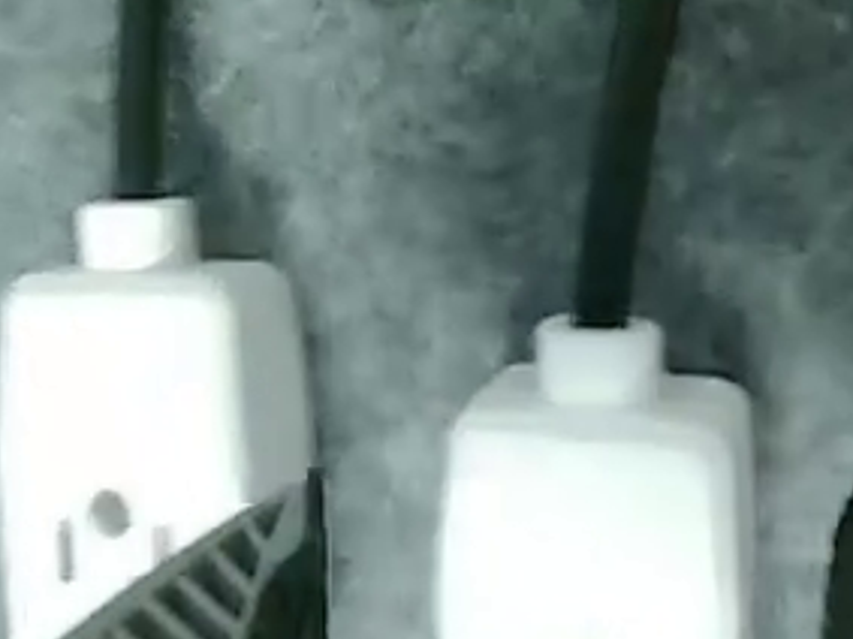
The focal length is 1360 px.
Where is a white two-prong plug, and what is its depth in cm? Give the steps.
Pixel: (592, 556)
Edge pixels: (437, 604), (744, 611)
Size in the image = sqrt((744 - 437)^2 + (611 - 604)^2) = 307 px
Physical size ≈ 2.9 cm
Distance = focal length * physical size / size in the image = 1360 * 2.9 / 307 = 12.8 cm
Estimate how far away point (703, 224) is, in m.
0.13
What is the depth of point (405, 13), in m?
0.14
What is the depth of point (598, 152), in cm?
13.1
